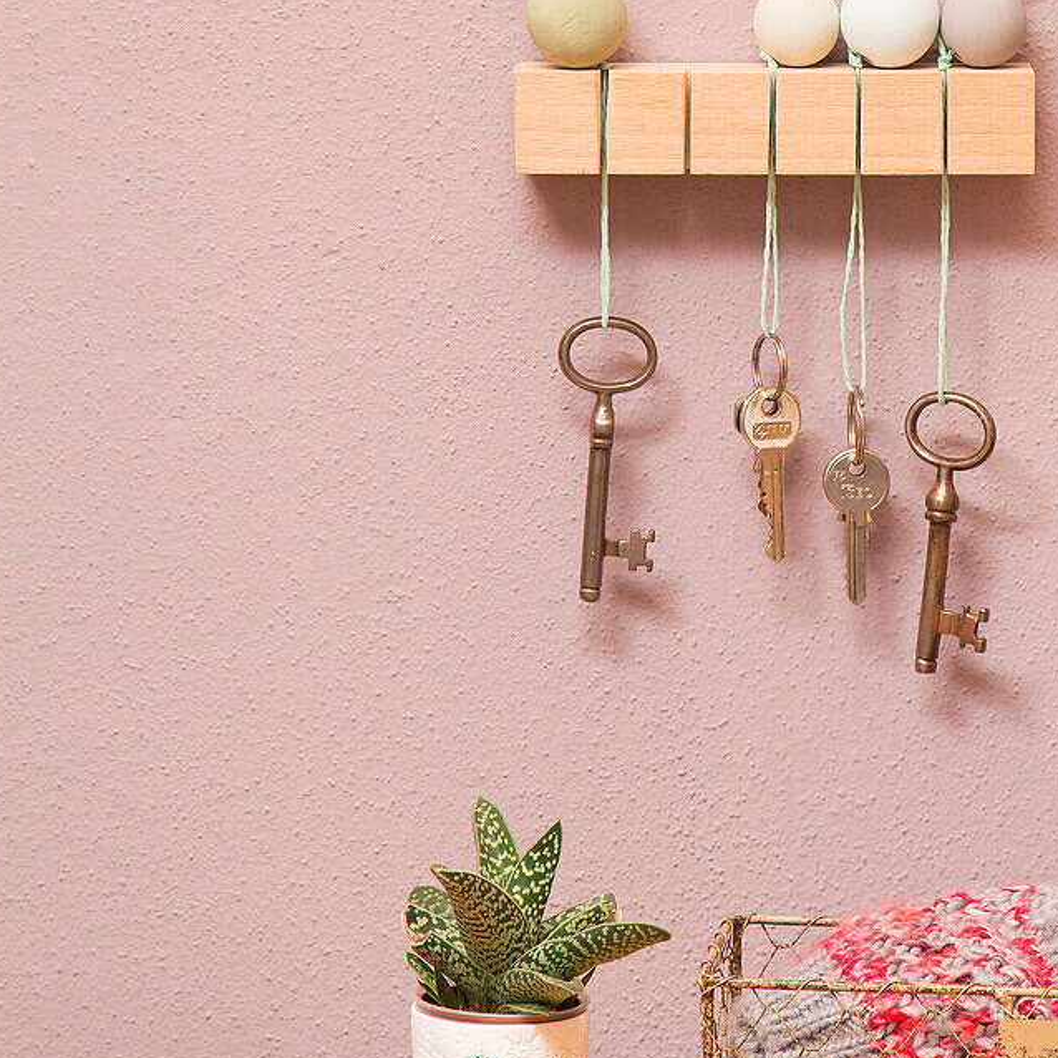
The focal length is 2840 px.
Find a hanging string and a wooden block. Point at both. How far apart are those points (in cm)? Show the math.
Hanging string: pixel (942, 219), depth ≈ 100.1 cm
Wooden block: pixel (836, 120), depth ≈ 97.0 cm
Gap across the image ≈ 4.7 cm
Depth gap = 100.1 - 97.0 = 3.1 cm
Straight-line distance = √(gap across the image² + depth gap²) = √(4.7² + 3.1²) = 5.6 cm
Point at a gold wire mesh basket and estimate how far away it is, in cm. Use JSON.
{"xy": [977, 1037], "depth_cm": 89.1}
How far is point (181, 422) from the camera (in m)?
0.994
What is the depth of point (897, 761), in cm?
101.8
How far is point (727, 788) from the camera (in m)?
1.016
